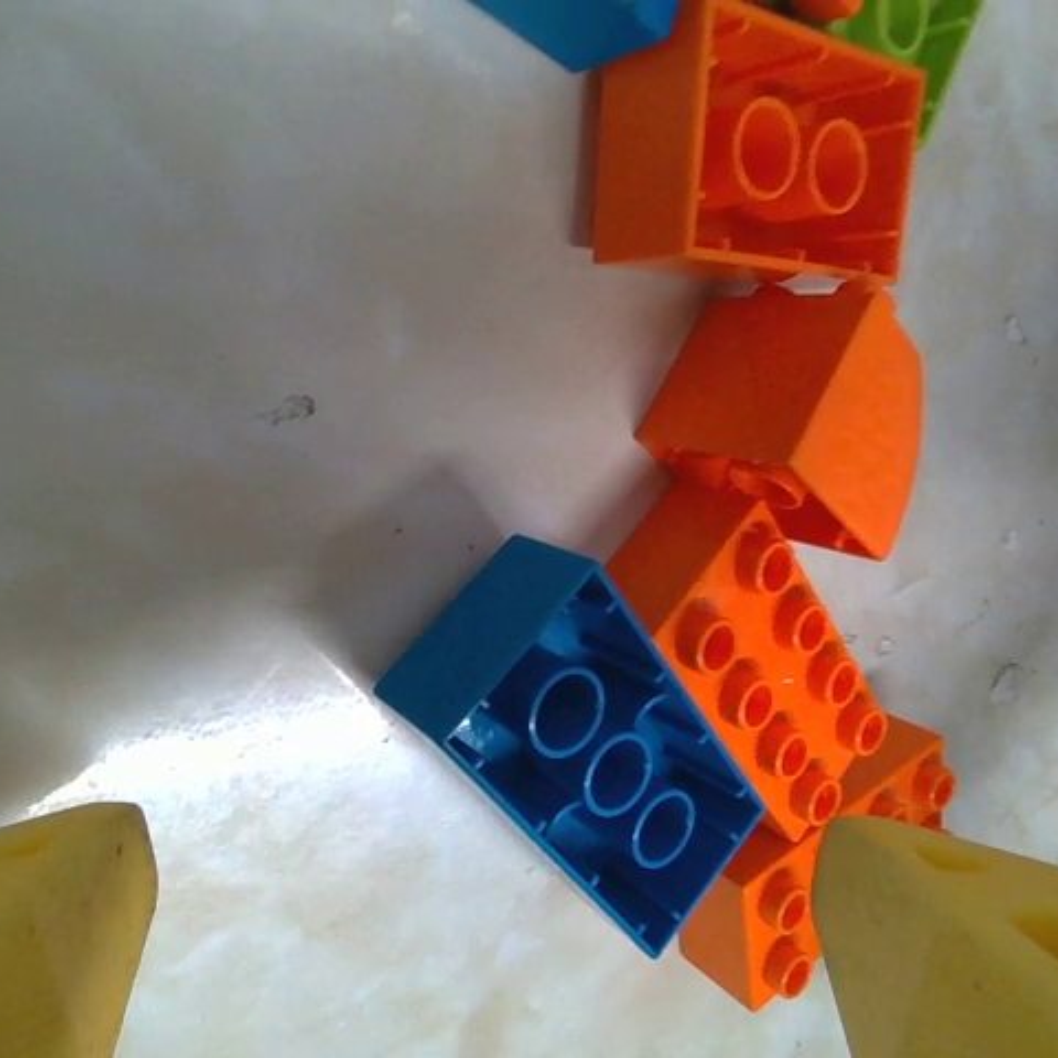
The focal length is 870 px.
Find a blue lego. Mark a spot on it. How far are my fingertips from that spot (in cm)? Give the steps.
Where the fingertips would meet: at (486, 852), depth ≈ 9.4 cm
Blue lego: at (534, 682), depth ≈ 11.7 cm
Forward = object depth - fingertip depth = 11.7 - 9.4 = 2.3 cm
Right of the fingertips ≈ 0.7 cm
Down from the fingertips ≈ -1.5 cm
Distance = √(forward² + right² + down²) = √(2.3² + 0.7² + (-1.5)²) = 2.8 cm
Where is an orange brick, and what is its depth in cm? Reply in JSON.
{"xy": [706, 571], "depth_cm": 13.4}
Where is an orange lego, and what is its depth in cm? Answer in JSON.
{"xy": [754, 148], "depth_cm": 12.0}
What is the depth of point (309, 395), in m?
0.112
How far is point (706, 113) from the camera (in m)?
0.115
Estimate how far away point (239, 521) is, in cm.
11.1
